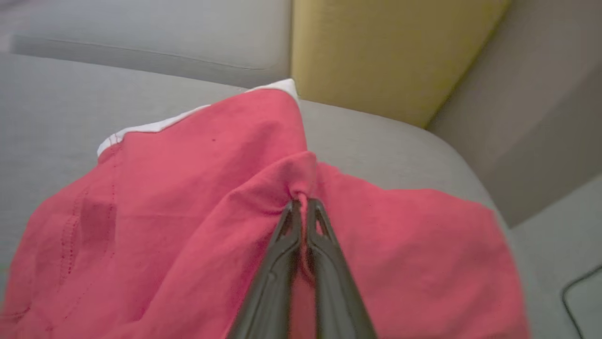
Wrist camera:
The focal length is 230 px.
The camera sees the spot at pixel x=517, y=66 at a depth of 0.341m.
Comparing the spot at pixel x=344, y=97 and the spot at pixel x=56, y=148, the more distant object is the spot at pixel x=344, y=97.
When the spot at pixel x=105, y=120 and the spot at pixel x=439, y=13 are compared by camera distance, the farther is the spot at pixel x=439, y=13.
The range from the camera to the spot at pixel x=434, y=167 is 0.347m.
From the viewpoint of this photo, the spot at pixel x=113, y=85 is 0.294m away.
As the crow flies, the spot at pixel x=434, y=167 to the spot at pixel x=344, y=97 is 0.205m.
